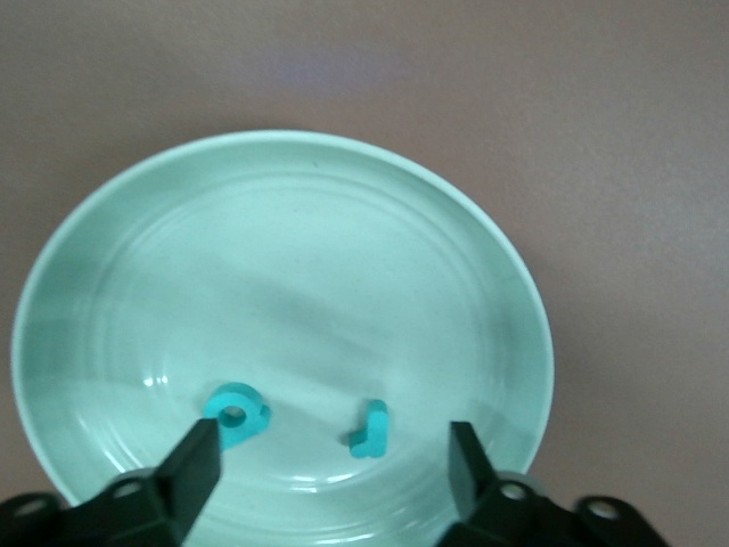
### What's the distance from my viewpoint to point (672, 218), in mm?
It's about 177 millimetres away.

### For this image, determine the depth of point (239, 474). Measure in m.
0.200 metres, roughly.

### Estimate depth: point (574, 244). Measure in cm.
It's 17.8 centimetres away.

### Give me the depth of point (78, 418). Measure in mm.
I'd estimate 175 millimetres.

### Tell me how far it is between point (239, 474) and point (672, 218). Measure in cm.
21.6 centimetres or so.

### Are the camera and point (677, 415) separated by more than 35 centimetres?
No.

